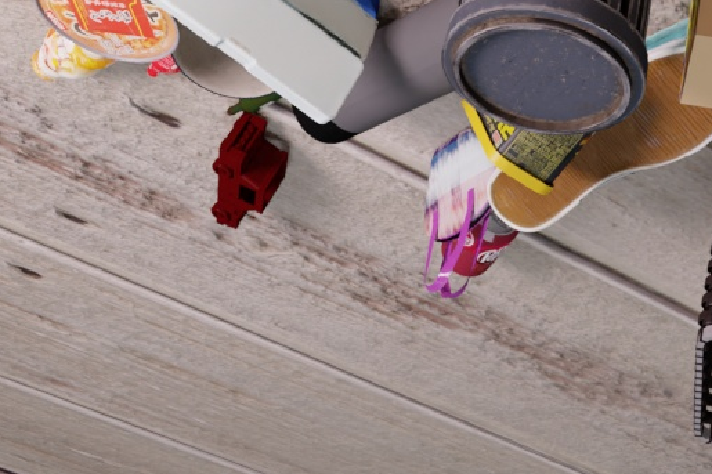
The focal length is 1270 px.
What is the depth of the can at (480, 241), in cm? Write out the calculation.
Endpoints: (493, 213), (442, 269)
Actual span ≈ 8.5 cm
Apparent span = √((493 - 442)² + (269 - 213)²) = 76 px
Distance = focal length · actual span / apparent span = 1270 · 8.5 / 76 = 142.0 cm
